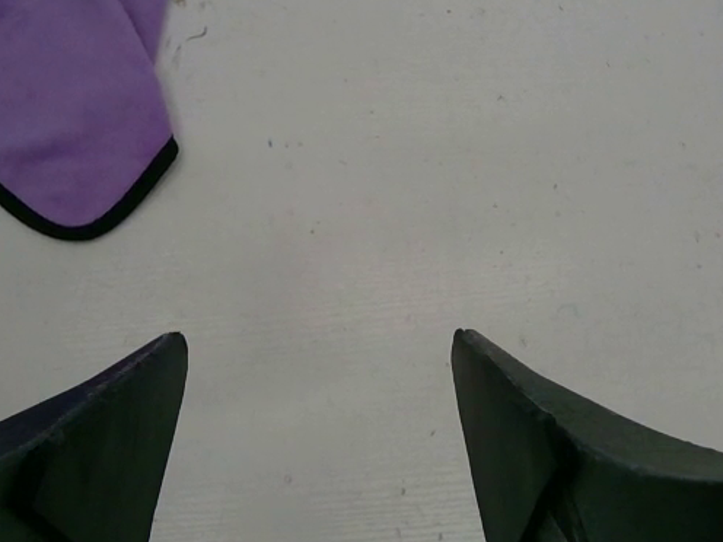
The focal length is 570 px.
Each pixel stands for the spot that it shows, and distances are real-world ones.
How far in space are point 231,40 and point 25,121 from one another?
0.137m

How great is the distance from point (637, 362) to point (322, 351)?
0.196 metres

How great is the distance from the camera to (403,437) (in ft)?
1.089

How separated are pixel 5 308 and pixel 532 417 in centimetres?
32.7

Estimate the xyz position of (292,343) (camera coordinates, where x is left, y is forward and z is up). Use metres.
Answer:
(0.041, 0.335, -0.042)

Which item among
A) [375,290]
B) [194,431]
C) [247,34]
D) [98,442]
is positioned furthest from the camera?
[247,34]

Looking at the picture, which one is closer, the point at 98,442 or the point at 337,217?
the point at 98,442

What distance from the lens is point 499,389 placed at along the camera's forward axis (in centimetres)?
10.8

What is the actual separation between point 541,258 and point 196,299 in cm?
21.5

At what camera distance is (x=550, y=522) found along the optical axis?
84 mm

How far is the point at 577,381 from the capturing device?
35.0 cm

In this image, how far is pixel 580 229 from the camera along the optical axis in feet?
1.210

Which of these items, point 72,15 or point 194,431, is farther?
point 72,15

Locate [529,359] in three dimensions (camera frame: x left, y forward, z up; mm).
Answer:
(-102, 349, -53)

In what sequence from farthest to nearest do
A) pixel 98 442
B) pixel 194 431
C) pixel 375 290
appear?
1. pixel 375 290
2. pixel 194 431
3. pixel 98 442

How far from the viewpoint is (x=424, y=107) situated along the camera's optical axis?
1.224ft

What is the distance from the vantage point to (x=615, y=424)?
86mm

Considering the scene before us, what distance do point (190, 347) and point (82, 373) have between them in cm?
6.1

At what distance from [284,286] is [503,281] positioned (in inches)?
5.32

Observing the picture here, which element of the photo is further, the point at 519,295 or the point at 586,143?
the point at 586,143

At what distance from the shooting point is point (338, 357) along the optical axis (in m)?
0.336

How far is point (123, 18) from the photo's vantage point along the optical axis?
0.347 m

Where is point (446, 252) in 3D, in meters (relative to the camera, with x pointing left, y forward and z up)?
(-0.053, 0.356, 0.012)
